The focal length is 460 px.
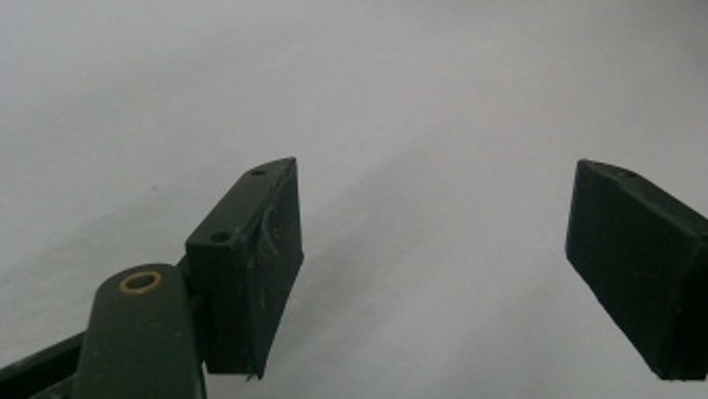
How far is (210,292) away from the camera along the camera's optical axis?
2.74 inches

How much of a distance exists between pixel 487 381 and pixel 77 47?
0.17 m

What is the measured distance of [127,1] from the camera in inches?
6.60

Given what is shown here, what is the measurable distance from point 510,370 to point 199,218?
0.348 ft

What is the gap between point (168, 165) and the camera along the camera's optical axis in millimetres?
145

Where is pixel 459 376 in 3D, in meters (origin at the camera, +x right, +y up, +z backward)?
(0.032, -0.053, -0.137)

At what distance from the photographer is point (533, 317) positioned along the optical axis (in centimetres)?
15.0

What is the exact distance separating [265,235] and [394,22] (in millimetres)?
144

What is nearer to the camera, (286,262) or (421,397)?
(286,262)

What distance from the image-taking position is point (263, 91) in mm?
164

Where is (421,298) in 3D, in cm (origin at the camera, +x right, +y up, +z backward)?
(2.2, -3.1, -14.5)

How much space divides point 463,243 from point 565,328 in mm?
44

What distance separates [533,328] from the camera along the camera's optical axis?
0.15m

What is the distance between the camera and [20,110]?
0.14 m

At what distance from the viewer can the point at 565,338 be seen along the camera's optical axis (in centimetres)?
14.9

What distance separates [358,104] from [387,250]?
0.06 metres

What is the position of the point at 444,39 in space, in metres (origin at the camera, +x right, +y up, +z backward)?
(0.040, 0.070, -0.195)

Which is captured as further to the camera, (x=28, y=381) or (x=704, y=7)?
(x=704, y=7)

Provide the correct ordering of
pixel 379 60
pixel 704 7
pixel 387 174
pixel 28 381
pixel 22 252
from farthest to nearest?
pixel 704 7
pixel 379 60
pixel 387 174
pixel 22 252
pixel 28 381

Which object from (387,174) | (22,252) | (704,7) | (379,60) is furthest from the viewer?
(704,7)

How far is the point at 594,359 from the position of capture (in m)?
0.15

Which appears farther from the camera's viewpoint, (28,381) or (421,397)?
(421,397)

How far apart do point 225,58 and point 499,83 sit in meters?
0.11
